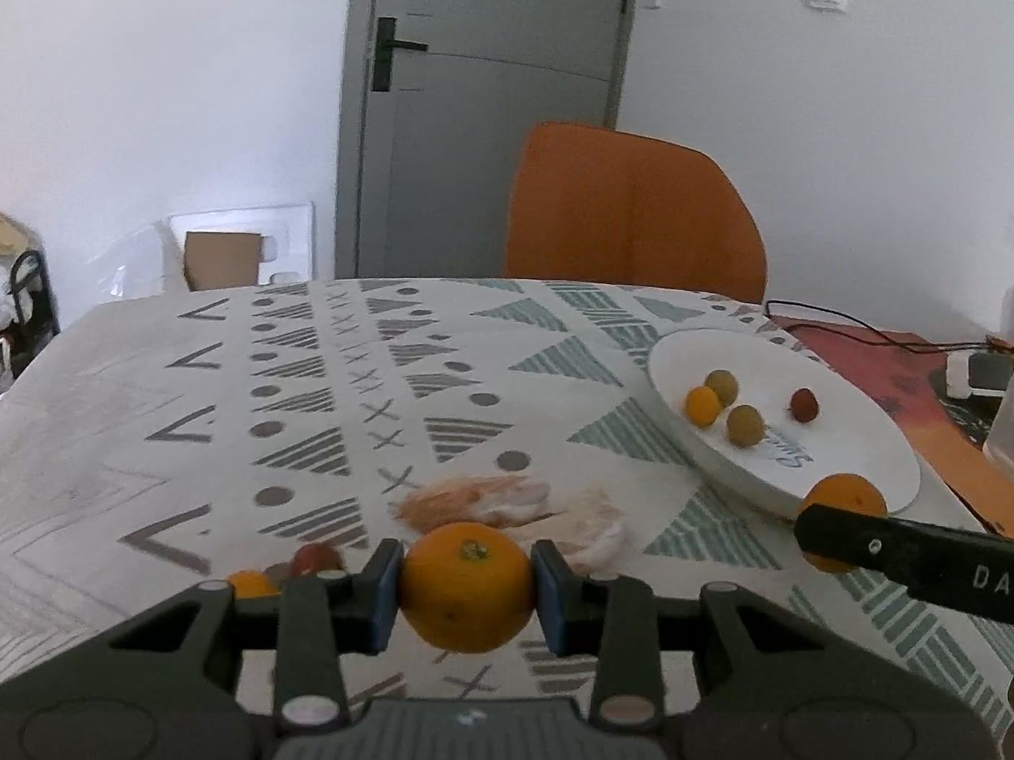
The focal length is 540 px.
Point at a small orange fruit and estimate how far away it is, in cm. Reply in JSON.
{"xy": [465, 580], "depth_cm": 12.4}
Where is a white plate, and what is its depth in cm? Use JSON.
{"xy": [852, 435], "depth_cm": 33.2}
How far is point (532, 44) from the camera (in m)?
1.374
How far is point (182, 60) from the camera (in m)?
1.135
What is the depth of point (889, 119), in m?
0.668
